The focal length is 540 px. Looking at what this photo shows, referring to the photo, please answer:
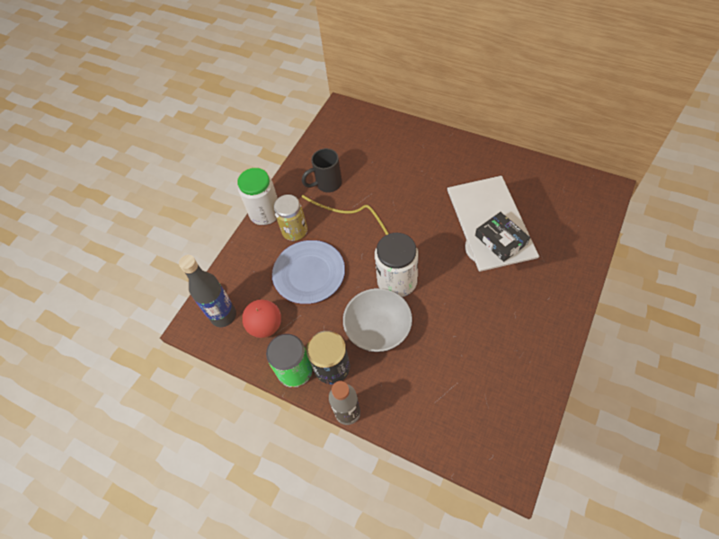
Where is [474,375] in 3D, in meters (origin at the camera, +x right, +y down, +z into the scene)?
(0.232, 0.214, 1.091)

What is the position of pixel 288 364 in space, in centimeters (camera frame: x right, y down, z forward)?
(-13.4, 17.8, 101.6)

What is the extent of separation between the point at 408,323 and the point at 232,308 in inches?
14.99

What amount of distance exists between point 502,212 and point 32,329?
69.87 inches

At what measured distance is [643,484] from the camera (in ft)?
5.233

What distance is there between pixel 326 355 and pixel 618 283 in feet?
4.404

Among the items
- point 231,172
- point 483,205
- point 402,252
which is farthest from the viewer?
point 231,172

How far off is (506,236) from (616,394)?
0.954 metres

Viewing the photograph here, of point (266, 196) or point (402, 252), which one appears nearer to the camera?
point (402, 252)

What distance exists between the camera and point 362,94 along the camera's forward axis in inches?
58.55

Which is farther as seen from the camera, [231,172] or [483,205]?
[231,172]

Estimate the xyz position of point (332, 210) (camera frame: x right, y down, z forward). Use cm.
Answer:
(-6.5, -14.3, 131.9)

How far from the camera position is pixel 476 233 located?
1112mm

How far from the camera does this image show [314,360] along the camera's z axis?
3.331 feet

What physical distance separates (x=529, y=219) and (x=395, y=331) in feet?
1.397

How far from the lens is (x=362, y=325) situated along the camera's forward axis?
45.64 inches

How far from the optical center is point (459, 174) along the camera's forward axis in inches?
53.15

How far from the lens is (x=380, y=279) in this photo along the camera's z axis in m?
1.154

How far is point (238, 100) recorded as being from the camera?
8.341ft

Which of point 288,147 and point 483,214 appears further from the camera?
point 288,147

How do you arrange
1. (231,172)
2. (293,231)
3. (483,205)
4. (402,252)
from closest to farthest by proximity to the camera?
(402,252) → (483,205) → (293,231) → (231,172)

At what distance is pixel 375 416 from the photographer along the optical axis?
1.065 meters

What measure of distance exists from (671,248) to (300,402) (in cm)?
158.0
